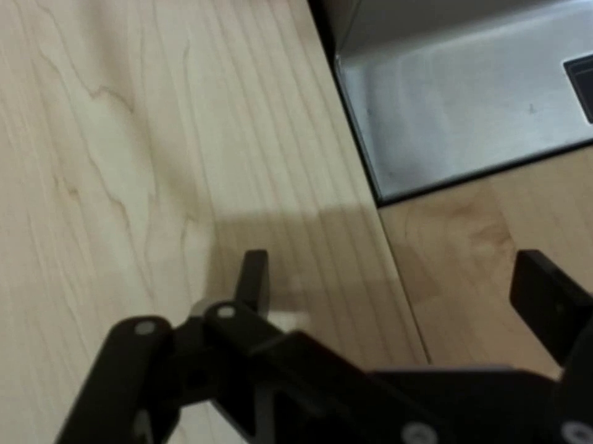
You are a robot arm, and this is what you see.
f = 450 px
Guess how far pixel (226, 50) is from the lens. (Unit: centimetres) 20.1 centimetres, roughly.
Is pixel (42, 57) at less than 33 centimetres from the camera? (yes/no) yes
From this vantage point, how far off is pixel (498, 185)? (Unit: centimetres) Its depth is about 19.1 centimetres.
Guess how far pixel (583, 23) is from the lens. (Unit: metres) About 0.202 metres.
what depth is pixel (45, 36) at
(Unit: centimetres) Pixel (45, 36) sits about 20.2 centimetres away.
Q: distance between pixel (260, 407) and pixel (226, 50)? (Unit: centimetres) About 15.7 centimetres, straight-line.
